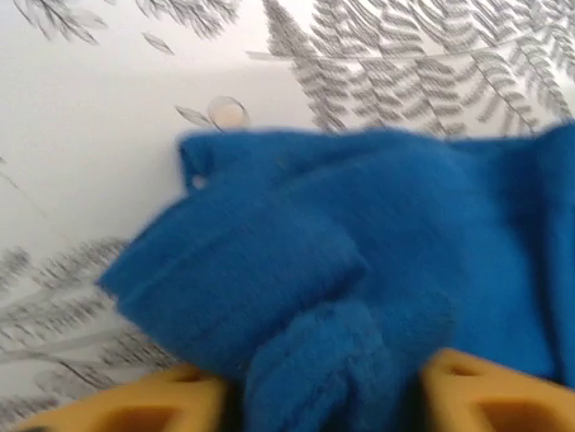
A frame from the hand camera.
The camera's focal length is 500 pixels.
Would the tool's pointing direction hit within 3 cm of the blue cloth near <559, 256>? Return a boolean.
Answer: False
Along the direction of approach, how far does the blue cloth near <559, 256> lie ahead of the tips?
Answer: 1.5 cm
